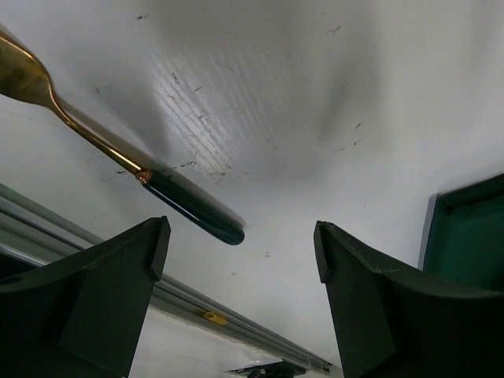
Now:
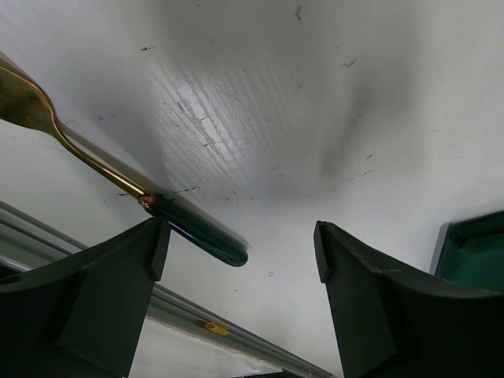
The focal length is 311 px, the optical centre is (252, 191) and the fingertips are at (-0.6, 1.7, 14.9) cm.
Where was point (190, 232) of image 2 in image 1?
[187, 208]
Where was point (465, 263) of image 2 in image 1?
[454, 232]
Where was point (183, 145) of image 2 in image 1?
[179, 118]
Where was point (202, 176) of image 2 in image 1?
[198, 150]
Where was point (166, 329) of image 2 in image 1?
[166, 318]
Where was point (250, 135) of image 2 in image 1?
[243, 107]
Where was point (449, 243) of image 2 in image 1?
[438, 214]
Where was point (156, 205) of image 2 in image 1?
[153, 181]
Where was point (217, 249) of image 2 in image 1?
[214, 226]
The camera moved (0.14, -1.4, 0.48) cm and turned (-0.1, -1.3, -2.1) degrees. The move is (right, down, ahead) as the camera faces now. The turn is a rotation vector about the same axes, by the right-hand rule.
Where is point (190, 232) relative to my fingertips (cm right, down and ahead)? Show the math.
In image 1: (187, 208)
Lens distortion: small
With the camera's turn undone = (187, 208) rotated by (0.1, 1.3, 2.1) degrees = (194, 205)
Shift in y = 205 − 232 = -27 px
Pixels from centre = 205 − 191 = 14 px
Depth = (focal length × move down − pixels from centre × move ahead) / shift = (311 × (-1.4) − 14 × 0.48) / (-27) = (-435.4 − 6.72) / (-27) = -442.12 / (-27) = 16.4 cm
Right of the camera = (x − centre x) × depth / focal length = (190 − 252) × 16.4 / 311 = -3.3 cm
Down from the camera = (y − centre y) × depth / focal length = (232 − 191) × 16.4 / 311 = 2.2 cm
Offset = (right, down, depth) − fingertips = (-3.3, 2.2, 16.4) − (-0.6, 1.7, 14.9) = (-2.7, 0.5, 1.5) cm
Between the fingers? maybe
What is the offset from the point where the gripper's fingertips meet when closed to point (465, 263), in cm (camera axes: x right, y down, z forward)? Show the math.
In image 1: (454, 232)
Lens distortion: small
With the camera's turn undone = (454, 232) rotated by (0.1, 1.3, 2.1) degrees = (462, 240)
Shift in y = 240 − 263 = -23 px
Pixels from centre = 240 − 191 = 49 px
Depth = (focal length × move down − pixels from centre × move ahead) / shift = (311 × (-1.4) − 49 × 0.48) / (-23) = (-435.4 − 23.52) / (-23) = -458.92 / (-23) = 20.0 cm
Right of the camera ≈ 14.0 cm
Down from the camera ≈ 4.7 cm
Offset = (right, down, depth) − fingertips = (14.0, 4.7, 20.0) − (-0.6, 1.7, 14.9) = (14.6, 3.0, 5.1) cm
Between the fingers? no
